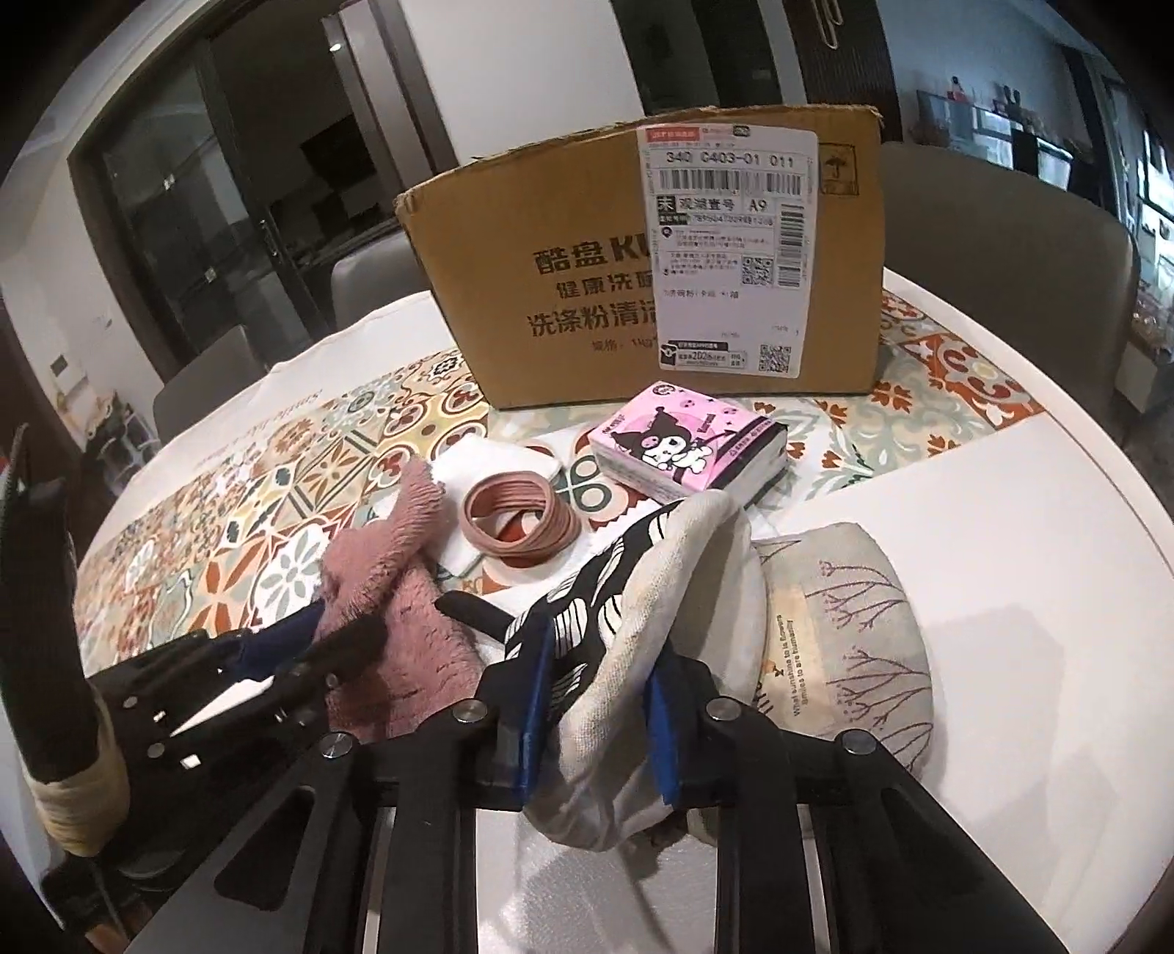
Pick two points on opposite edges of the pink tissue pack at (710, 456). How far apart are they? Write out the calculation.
Real span ~ 7.9 cm
Edge pixels: (602, 423), (776, 476)
Span in pixels = sqrt((776 - 602)**2 + (476 - 423)**2) = 182 px
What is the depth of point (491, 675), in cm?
9.3
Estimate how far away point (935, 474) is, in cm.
16.3
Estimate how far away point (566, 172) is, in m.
0.154
